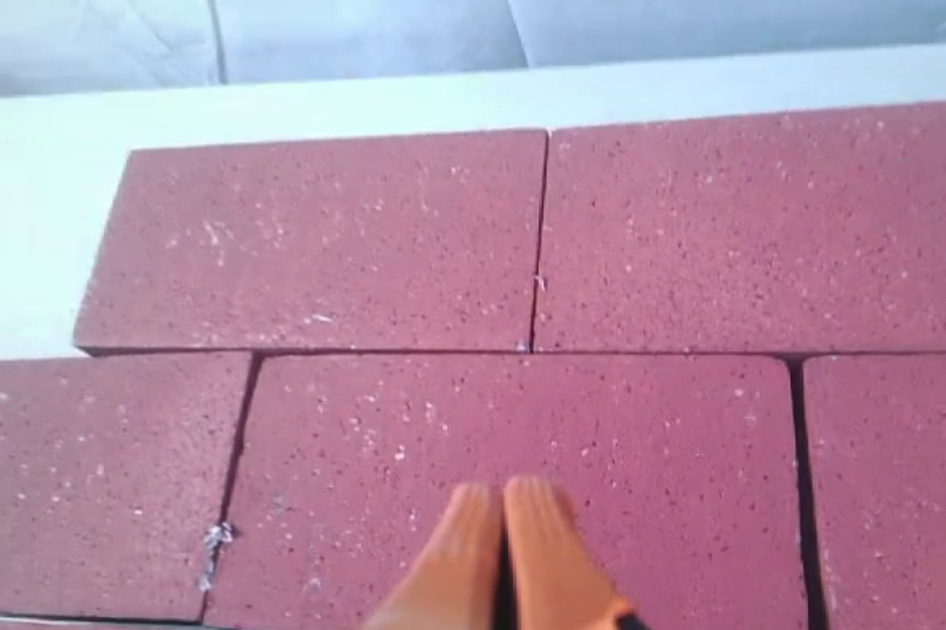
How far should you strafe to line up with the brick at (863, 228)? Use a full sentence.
The horizontal offset in the image from the tool tip to the brick at (863, 228) is 15.0 centimetres right.
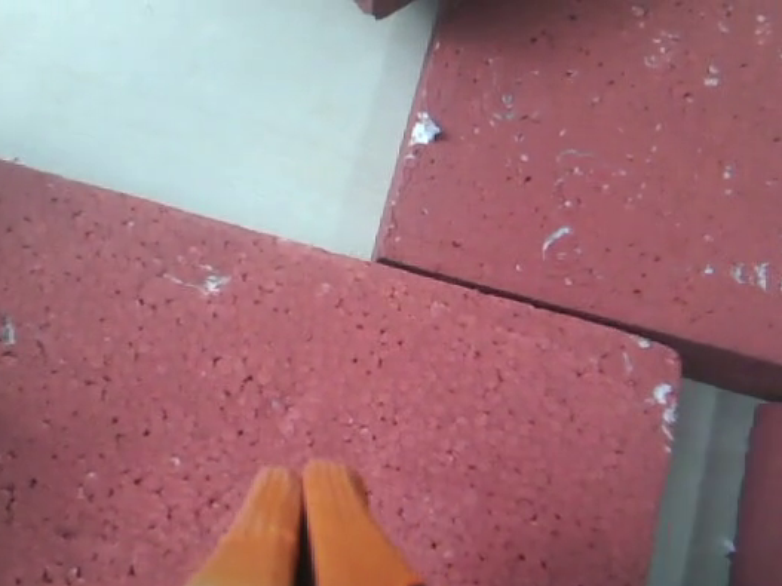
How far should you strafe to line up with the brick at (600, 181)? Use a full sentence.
The horizontal offset in the image from the tool tip to the brick at (600, 181) is 8.0 centimetres right.
